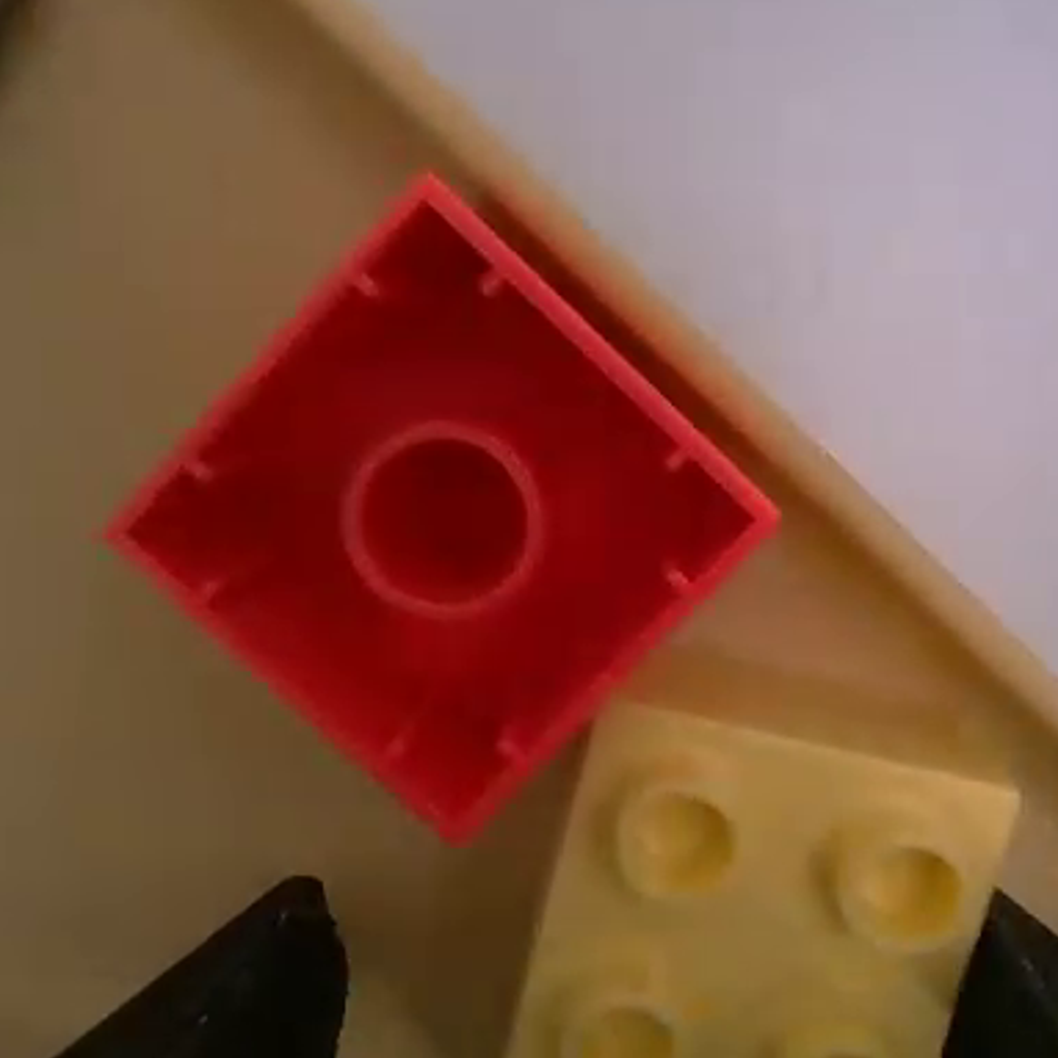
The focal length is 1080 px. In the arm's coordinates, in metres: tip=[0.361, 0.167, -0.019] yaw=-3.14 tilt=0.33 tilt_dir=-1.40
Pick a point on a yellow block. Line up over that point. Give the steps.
Yellow block: pixel (761, 954)
Where the gripper would land: (634, 940)
Offset right in the picture: about 0.010 m
Offset up in the picture: about 0.008 m
Picture right, in the arm's axes = (cos(yaw), sin(yaw)) = (cos(-3.14), sin(-3.14)) = (-1.000, -0.002)
Picture up, in the arm's axes = (-sin(yaw), cos(yaw)) = (0.002, -1.000)
Move = offset right * picture right + offset up * picture up = 0.010 * (-1.000, -0.002) + 0.008 * (0.002, -1.000) = (-0.010, -0.008) m
New position = tip + move = (0.361, 0.167) + (-0.010, -0.008) = (0.351, 0.159) m
Distance to move = sqrt((-0.010)^2 + (-0.008)^2) = 0.013 m
Lined up to begin with (within 0.02 m)? 0.013 < 0.02, so yes
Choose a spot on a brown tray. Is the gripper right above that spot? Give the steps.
Brown tray: pixel (53, 705)
Where the gripper would land: (634, 940)
Offset right in the picture: about -0.052 m
Offset up in the picture: about 0.020 m
Picture right, in the arm's axes = (cos(yaw), sin(yaw)) = (cos(-3.14), sin(-3.14)) = (-1.000, -0.002)
Picture up, in the arm's axes = (-sin(yaw), cos(yaw)) = (0.002, -1.000)
Move = offset right * picture right + offset up * picture up = -0.052 * (-1.000, -0.002) + 0.020 * (0.002, -1.000) = (0.052, -0.020) m
New position = tip + move = (0.361, 0.167) + (0.052, -0.020) = (0.413, 0.147) m
Distance to move = sqrt(0.052^2 + (-0.020)^2) = 0.056 m
Lined up (within 0.02 m)? 0.056 >= 0.02, so no
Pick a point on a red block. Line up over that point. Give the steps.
Red block: pixel (443, 517)
Where the gripper would land: (634, 940)
Offset right in the picture: about -0.013 m
Offset up in the picture: about 0.039 m
Picture right, in the arm's axes = (cos(yaw), sin(yaw)) = (cos(-3.14), sin(-3.14)) = (-1.000, -0.002)
Picture up, in the arm's axes = (-sin(yaw), cos(yaw)) = (0.002, -1.000)
Move = offset right * picture right + offset up * picture up = -0.013 * (-1.000, -0.002) + 0.039 * (0.002, -1.000) = (0.013, -0.039) m
New position = tip + move = (0.361, 0.167) + (0.013, -0.039) = (0.374, 0.128) m
Distance to move = sqrt(0.013^2 + (-0.039)^2) = 0.041 m
Lined up to begin with (within 0.02 m)? 0.041 >= 0.02, so no
